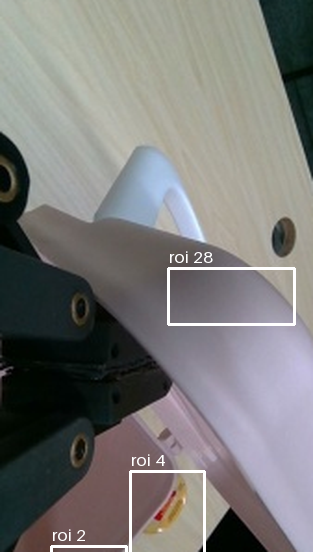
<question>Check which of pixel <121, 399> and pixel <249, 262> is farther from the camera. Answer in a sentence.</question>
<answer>Between pixel <249, 262> and pixel <121, 399>, the one that lies farther from the camera is pixel <249, 262>.</answer>
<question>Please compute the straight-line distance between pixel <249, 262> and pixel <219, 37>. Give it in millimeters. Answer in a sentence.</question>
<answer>Going straight from pixel <249, 262> to pixel <219, 37> covers 230 millimetres.</answer>
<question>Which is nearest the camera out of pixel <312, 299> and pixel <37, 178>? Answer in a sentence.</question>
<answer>Between pixel <37, 178> and pixel <312, 299>, the nearer to the camera turns out to be pixel <37, 178>.</answer>
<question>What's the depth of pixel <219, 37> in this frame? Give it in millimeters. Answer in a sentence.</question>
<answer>From the viewpoint of this photo, pixel <219, 37> is 416 millimetres away.</answer>
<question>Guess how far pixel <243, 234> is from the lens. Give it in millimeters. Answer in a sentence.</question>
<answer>The range from the camera to pixel <243, 234> is 471 millimetres.</answer>
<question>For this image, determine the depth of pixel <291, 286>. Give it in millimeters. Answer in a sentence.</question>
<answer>The depth of pixel <291, 286> is 539 millimetres.</answer>
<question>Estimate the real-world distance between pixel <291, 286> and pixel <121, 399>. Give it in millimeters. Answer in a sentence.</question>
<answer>The distance of pixel <291, 286> from pixel <121, 399> is about 494 millimetres.</answer>
